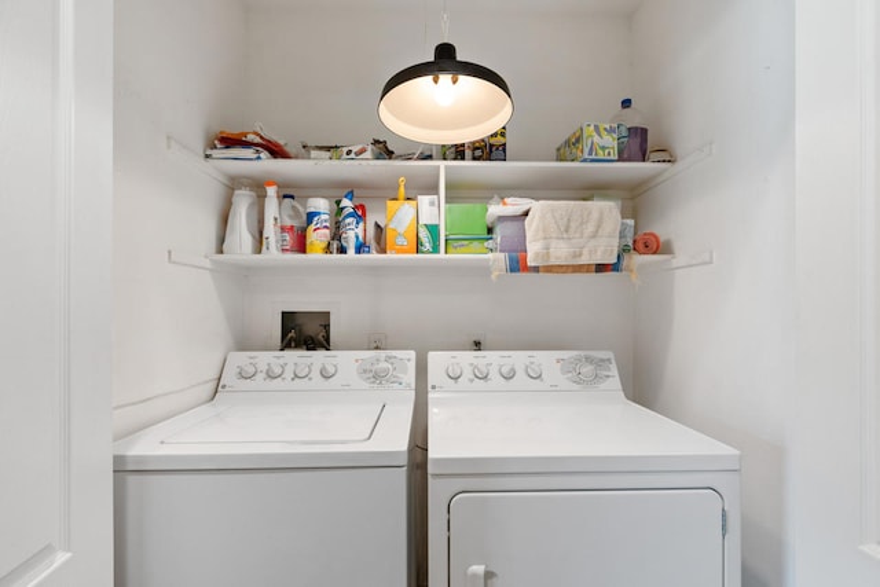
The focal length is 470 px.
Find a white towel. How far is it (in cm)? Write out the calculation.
Position in the image: (572, 233)
Opposite edges: (525, 237), (619, 230)
Apparent size = sqrt((619 - 525)^2 + (237 - 230)^2) = 94 px
Real size: about 30.0 cm
Depth = focal length * real size / apparent size = 470 * 30.0 / 94 = 150.0 cm
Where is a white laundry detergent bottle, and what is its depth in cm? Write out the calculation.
Position in the image: (242, 223)
Opposite edges: (239, 253), (246, 183)
Apparent size = sqrt((246 - 239)^2 + (253 - 183)^2) = 70 px
Real size: about 24.2 cm
Depth = focal length * real size / apparent size = 470 * 24.2 / 70 = 162.5 cm
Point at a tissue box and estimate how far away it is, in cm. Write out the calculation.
Position in the image: (590, 143)
Opposite edges: (556, 153), (616, 136)
Apparent size = sqrt((616 - 556)^2 + (153 - 136)^2) = 62 px
Real size: about 21.0 cm
Depth = focal length * real size / apparent size = 470 * 21.0 / 62 = 159.2 cm
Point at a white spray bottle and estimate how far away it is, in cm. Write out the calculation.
Position in the image: (271, 220)
Opposite edges: (270, 180), (271, 253)
Apparent size = sqrt((271 - 270)^2 + (253 - 180)^2) = 73 px
Real size: about 24.7 cm
Depth = focal length * real size / apparent size = 470 * 24.7 / 73 = 159.0 cm
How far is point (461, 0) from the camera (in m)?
1.809
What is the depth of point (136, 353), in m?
1.253
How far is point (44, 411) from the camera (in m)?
0.747
